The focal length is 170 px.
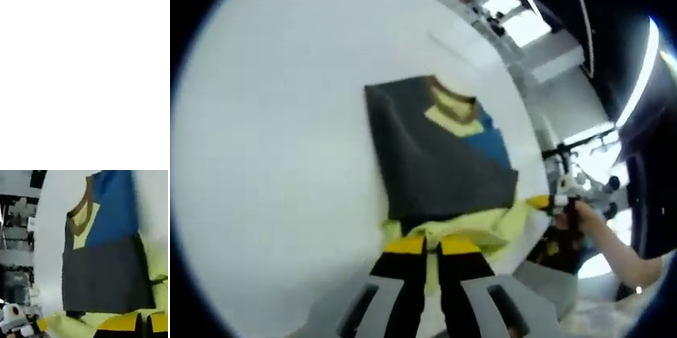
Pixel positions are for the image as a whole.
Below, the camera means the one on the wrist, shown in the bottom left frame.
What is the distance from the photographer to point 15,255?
6.045 metres

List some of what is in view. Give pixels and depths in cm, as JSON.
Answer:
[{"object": "garment", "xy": [103, 260], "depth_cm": 21.5}]

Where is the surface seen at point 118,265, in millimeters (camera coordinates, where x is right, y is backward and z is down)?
(37, -178, 12)

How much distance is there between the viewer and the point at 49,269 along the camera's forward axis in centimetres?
73.5

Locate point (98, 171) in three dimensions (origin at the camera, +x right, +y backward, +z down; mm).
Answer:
(18, -282, -151)

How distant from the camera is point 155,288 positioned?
140 millimetres

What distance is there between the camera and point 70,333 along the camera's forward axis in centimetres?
30.0

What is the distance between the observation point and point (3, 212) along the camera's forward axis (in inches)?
211.14

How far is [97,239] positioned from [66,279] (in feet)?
0.514

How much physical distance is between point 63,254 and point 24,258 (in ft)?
20.101

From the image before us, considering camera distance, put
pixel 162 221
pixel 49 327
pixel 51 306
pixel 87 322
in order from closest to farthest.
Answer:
pixel 162 221 < pixel 87 322 < pixel 49 327 < pixel 51 306

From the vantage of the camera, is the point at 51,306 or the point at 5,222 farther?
the point at 5,222

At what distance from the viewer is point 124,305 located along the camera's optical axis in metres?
0.169

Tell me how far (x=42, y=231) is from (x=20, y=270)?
215.47 inches

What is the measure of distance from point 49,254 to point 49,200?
272mm

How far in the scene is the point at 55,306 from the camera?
653 mm

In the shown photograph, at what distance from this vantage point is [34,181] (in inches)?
102.30

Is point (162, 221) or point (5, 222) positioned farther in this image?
point (5, 222)
